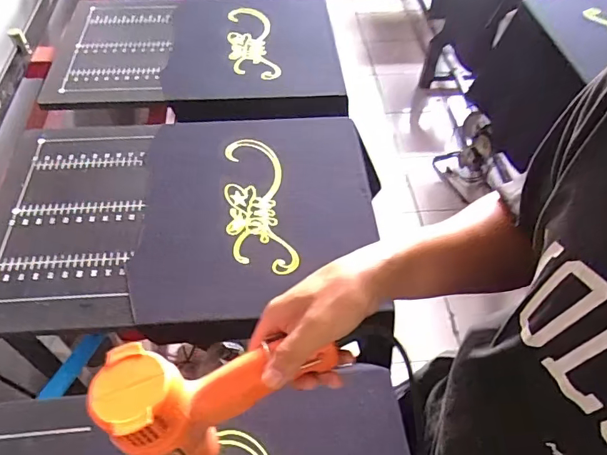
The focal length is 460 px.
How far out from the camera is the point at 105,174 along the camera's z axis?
78.6 cm

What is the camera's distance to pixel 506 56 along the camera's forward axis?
57.16 inches

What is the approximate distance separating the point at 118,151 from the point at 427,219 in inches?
56.67

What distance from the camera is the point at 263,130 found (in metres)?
0.86

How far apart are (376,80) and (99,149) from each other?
208.7 centimetres

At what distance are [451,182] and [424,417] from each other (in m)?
1.59

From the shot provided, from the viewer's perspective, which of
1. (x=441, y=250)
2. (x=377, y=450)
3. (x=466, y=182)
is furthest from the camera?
(x=466, y=182)

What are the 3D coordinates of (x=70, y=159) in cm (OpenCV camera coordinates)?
(-40.8, -11.9, 80.1)

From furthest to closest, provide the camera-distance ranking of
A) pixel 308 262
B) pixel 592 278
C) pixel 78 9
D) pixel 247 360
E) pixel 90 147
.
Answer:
pixel 78 9
pixel 90 147
pixel 308 262
pixel 247 360
pixel 592 278

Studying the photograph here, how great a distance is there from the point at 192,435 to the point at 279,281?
1.039ft

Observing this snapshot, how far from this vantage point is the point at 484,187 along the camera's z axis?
6.573ft

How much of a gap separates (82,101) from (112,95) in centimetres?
5.8

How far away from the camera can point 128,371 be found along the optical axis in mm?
336

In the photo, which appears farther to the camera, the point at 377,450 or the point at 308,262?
the point at 308,262

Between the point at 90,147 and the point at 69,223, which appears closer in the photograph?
the point at 69,223

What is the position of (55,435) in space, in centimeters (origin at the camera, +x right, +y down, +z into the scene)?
(-28.7, 24.0, 52.8)

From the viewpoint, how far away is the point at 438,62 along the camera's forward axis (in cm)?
244.2

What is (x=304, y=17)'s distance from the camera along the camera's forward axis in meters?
1.22

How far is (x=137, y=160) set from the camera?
805 millimetres

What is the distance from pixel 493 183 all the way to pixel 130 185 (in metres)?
1.64

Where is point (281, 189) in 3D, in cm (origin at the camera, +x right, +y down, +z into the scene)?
(-3.6, -6.2, 76.2)

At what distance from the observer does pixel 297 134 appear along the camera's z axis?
0.85 meters

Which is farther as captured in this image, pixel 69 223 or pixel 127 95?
pixel 127 95
